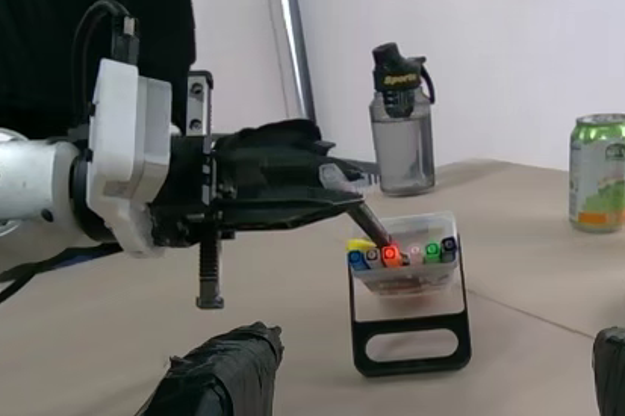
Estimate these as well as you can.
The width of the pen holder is 8.0 cm.
